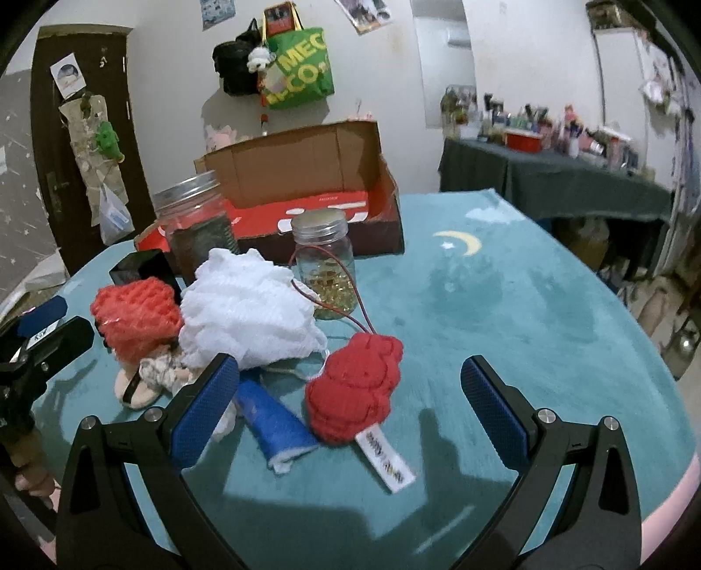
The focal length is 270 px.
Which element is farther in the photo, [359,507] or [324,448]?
[324,448]

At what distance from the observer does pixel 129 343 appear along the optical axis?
0.429 feet

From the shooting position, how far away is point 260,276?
0.493ft

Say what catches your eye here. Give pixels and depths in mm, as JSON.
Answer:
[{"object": "open red cardboard box", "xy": [307, 193], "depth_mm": 506}, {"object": "red knitted ornament", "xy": [355, 390], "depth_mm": 125}, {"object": "cluttered side table", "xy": [548, 176], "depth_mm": 631}, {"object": "white fluffy pouf", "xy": [250, 307], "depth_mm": 136}, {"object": "blue tube", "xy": [274, 421], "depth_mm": 122}, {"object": "metal lid", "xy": [187, 188], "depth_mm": 158}]

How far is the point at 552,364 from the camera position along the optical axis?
0.451 feet

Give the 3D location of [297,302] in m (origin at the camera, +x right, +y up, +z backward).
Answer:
(-0.029, -0.013, -0.152)

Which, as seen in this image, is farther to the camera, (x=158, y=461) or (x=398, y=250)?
(x=398, y=250)

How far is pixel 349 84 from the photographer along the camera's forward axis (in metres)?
1.08

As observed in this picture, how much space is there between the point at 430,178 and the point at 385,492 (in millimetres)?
1446

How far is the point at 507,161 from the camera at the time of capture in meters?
0.64

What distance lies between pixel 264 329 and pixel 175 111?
171.9 cm

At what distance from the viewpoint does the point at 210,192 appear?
0.574 feet

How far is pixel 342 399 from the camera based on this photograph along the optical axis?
0.403 feet

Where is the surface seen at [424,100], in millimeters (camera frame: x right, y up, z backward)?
(382, 893, -1097)

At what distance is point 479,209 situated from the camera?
1.253 ft

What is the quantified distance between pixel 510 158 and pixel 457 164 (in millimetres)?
453

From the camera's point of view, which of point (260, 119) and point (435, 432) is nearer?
point (435, 432)

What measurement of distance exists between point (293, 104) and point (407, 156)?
627mm
